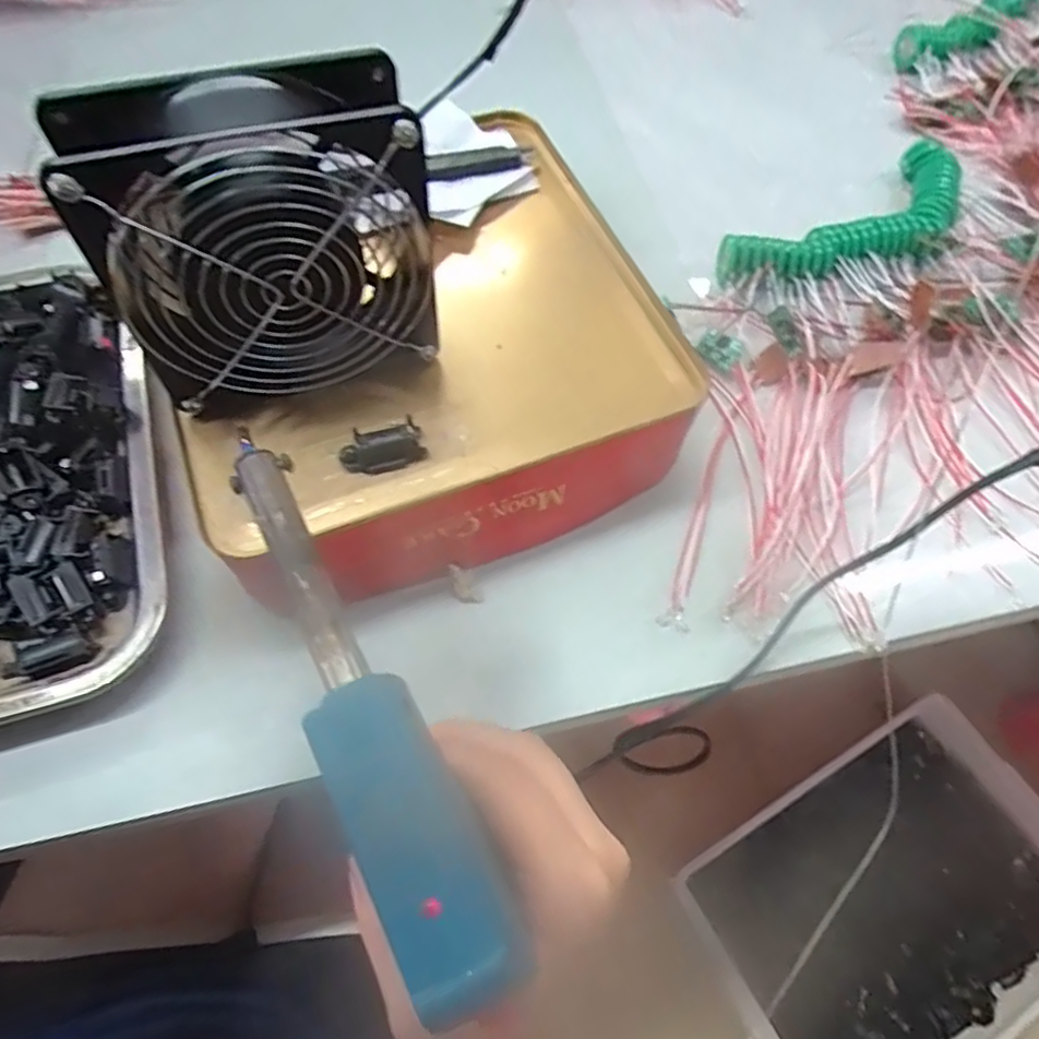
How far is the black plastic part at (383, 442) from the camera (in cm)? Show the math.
Endpoints: (338, 457), (423, 437)
Real span ≈ 3.8 cm
Span in pixels = √((423 − 338)² + (457 − 437)²) = 87 px
Focal length ≈ 690 px
Depth = focal length × real span ÷ span in pixels = 690 × 3.8 ÷ 87 = 30.1 cm
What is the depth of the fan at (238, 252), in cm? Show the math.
Endpoints: (47, 199), (423, 144)
Real span ≈ 15.0 cm
Span in pixels = √((423 − 47)² + (199 − 144)²) = 380 px
Depth = focal length × real span ÷ span in pixels = 690 × 15.0 ÷ 380 = 27.2 cm
